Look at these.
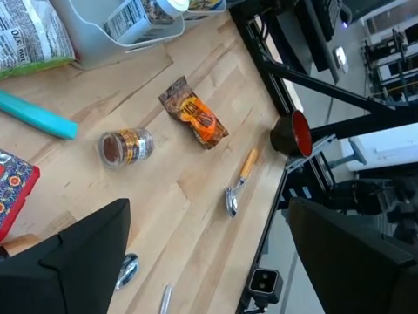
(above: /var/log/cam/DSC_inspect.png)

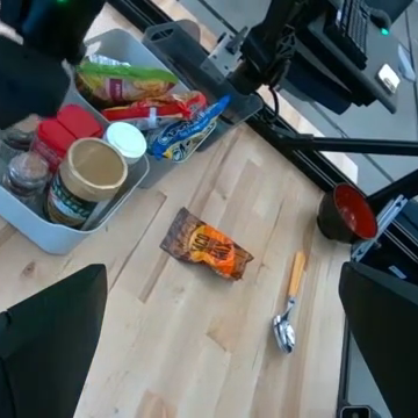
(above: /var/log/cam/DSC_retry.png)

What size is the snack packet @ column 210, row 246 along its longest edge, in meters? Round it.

0.12 m

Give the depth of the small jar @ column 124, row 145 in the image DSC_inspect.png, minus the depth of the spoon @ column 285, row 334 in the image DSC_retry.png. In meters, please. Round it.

-0.21 m

